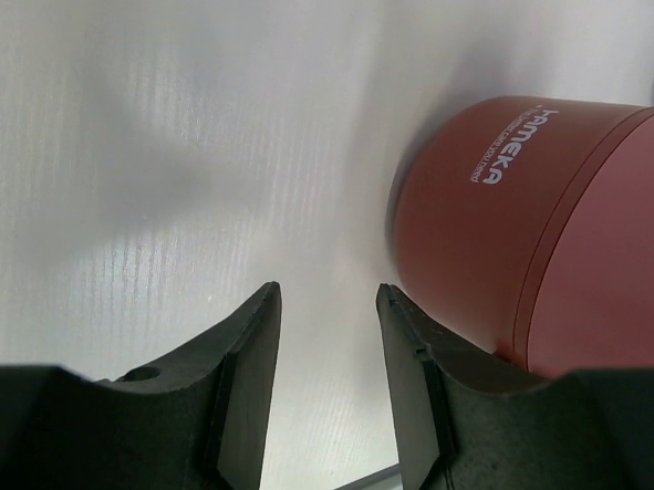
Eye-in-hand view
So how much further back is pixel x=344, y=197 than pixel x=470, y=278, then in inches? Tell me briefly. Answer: 1.4 in, approximately.
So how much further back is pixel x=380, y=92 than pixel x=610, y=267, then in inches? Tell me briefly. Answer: 2.8 in, approximately.
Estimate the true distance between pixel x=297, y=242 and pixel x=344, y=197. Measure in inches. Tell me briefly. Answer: About 1.3 in.
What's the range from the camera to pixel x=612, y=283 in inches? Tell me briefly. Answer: Maybe 5.5 in.
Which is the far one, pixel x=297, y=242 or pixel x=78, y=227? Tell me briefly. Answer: Pixel x=297, y=242 is the farther one.
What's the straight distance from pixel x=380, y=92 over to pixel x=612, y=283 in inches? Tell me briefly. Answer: I'd say 5.2 in.
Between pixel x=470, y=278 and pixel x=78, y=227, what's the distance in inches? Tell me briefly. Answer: Approximately 6.2 in.
